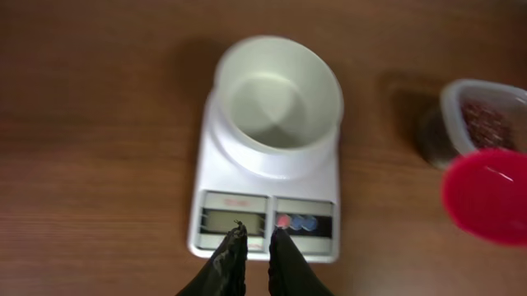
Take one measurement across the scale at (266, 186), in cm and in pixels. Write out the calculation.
True size ≈ 21.9 cm
Edge pixels: (262, 259), (271, 37)
Apparent size = √((271 − 262)² + (259 − 37)²) = 222 px
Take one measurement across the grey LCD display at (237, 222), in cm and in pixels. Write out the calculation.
True size ≈ 5.3 cm
Edge pixels: (206, 220), (260, 224)
Apparent size = √((260 − 206)² + (224 − 220)²) = 54 px
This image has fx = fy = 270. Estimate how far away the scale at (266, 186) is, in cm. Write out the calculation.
Distance = focal length × true size / apparent size = 270 × 21.9 / 222 = 26.6 cm
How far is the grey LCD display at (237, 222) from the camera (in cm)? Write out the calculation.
Distance = focal length × true size / apparent size = 270 × 5.3 / 54 = 26.5 cm
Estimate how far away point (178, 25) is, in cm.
34.6
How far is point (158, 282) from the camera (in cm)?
24.6
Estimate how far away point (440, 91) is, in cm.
42.6
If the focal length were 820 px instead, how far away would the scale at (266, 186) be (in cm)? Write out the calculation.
Distance = focal length × true size / apparent size = 820 × 21.9 / 222 = 80.9 cm
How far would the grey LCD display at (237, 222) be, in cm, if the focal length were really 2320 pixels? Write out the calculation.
Distance = focal length × true size / apparent size = 2320 × 5.3 / 54 = 227.7 cm
